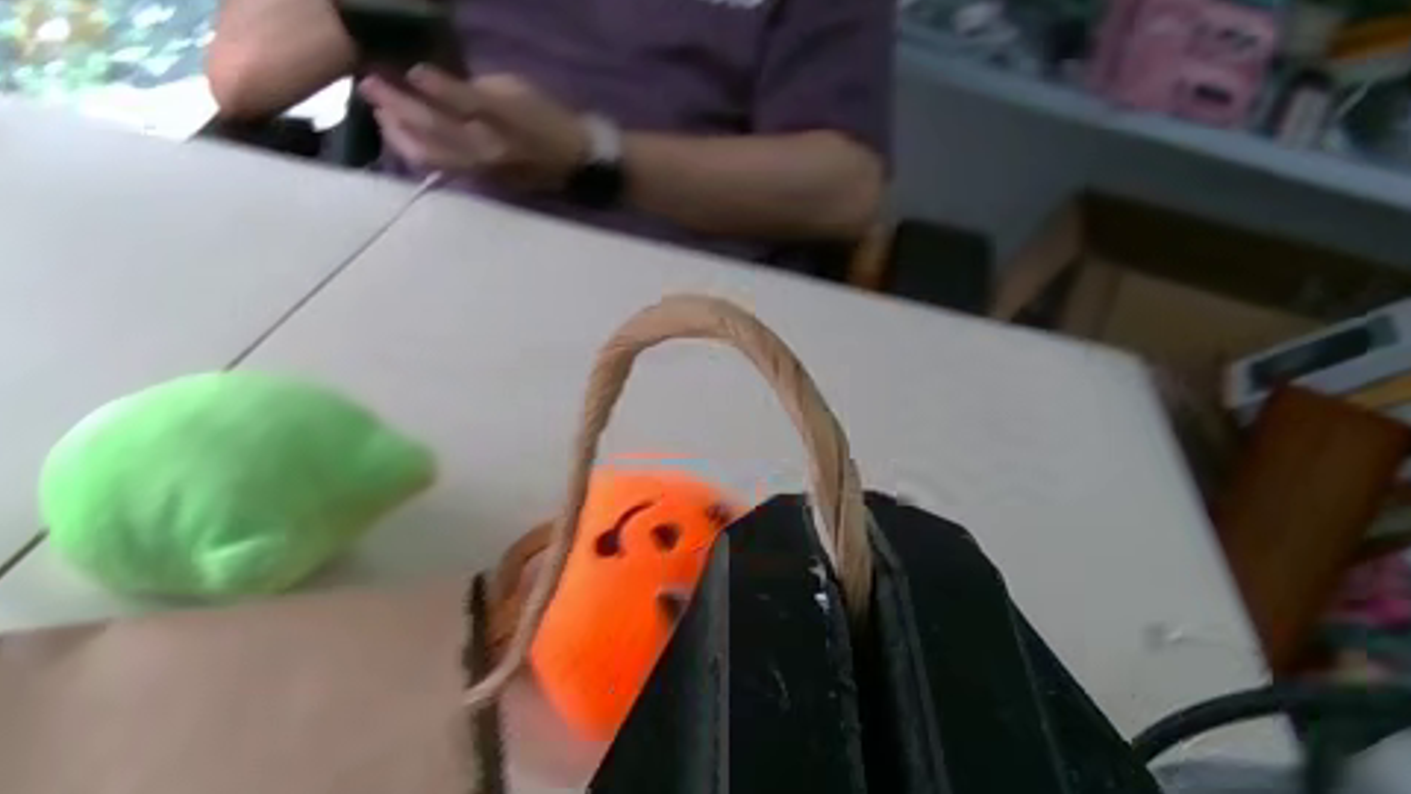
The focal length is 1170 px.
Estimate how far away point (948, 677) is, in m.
0.068
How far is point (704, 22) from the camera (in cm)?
89.7
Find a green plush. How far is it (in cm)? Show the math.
Location: (210, 486)
Edges: (42, 486), (424, 486)
Apparent span = 424 - 42 = 382 px
Physical span ≈ 10.0 cm
Distance from the camera = focal length × physical span / apparent span = 1170 × 10.0 / 382 = 30.6 cm
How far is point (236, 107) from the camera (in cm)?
96.7
